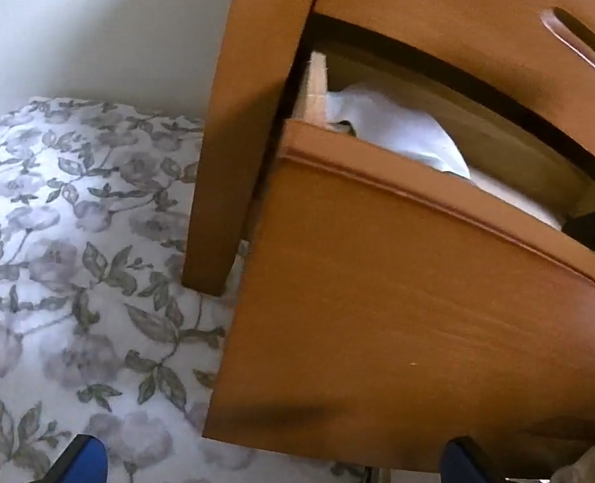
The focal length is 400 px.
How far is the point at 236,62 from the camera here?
0.24 meters

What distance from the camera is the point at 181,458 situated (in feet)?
0.83

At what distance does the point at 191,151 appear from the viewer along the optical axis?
21.97 inches

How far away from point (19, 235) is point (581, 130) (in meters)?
0.54

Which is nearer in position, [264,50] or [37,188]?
[264,50]

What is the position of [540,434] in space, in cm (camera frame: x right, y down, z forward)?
(11.7, 8.3, 14.4)

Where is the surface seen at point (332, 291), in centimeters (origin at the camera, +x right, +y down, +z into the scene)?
(0.8, 1.2, 9.5)

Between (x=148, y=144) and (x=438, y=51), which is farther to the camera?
(x=148, y=144)

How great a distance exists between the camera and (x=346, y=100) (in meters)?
0.30

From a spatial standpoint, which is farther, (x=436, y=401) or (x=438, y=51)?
(x=438, y=51)

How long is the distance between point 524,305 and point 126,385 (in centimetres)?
29.2

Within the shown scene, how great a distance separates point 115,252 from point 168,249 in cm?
5.7

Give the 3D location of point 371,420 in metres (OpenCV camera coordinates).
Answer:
(0.029, 0.067, 0.138)

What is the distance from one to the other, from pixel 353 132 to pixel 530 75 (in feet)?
0.47

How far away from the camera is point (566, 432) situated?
143mm

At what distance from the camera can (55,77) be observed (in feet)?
1.97

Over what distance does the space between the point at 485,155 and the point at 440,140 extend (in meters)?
0.10

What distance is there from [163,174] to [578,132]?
0.47m

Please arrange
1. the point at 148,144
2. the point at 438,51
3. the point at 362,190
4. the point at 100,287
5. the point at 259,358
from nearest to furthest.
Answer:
the point at 362,190, the point at 259,358, the point at 438,51, the point at 100,287, the point at 148,144

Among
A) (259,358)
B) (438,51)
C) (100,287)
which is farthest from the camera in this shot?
(100,287)

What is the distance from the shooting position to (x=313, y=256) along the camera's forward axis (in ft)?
0.29

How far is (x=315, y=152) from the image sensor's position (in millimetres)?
76

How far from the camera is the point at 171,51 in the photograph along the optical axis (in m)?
0.58
